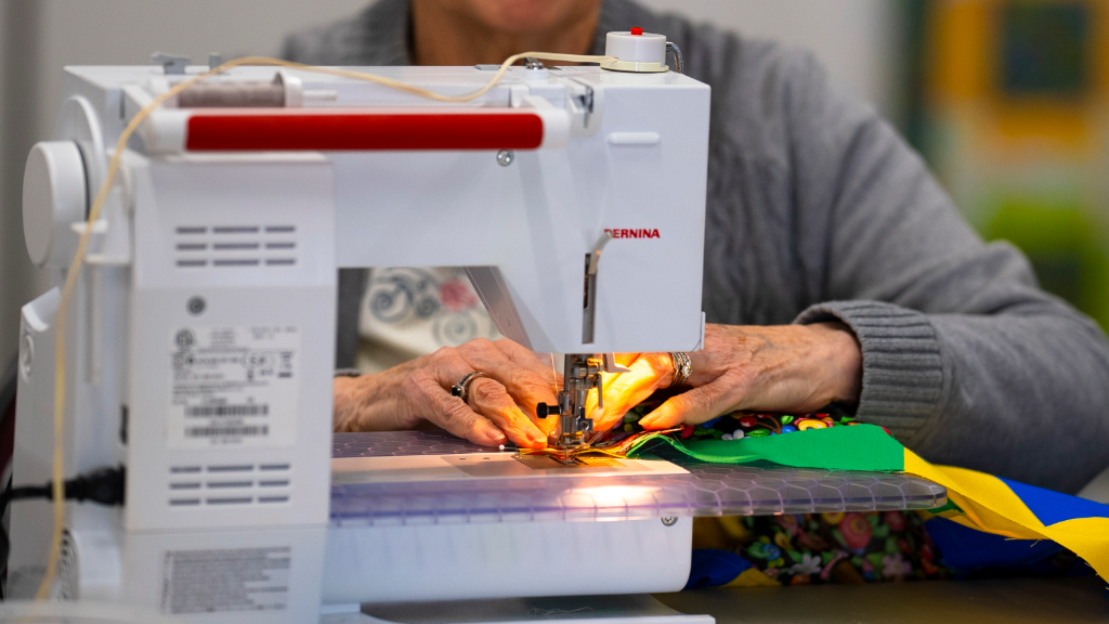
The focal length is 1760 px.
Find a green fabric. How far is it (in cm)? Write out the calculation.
Position in the image: (801, 449)
Edge pixels: (634, 449), (904, 451)
Apparent size = sqrt((904 - 634)**2 + (451 - 449)**2) = 270 px
True size ~ 14.9 cm
Depth = focal length * true size / apparent size = 1760 * 14.9 / 270 = 97.1 cm
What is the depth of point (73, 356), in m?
0.836
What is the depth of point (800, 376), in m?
1.038
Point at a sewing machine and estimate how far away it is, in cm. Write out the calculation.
Position in the image: (269, 313)
Edge pixels: (22, 340), (934, 486)
Apparent size = sqrt((934 - 22)**2 + (486 - 340)**2) = 924 px
True size ~ 44.6 cm
Depth = focal length * true size / apparent size = 1760 * 44.6 / 924 = 85.0 cm
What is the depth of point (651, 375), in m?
0.988
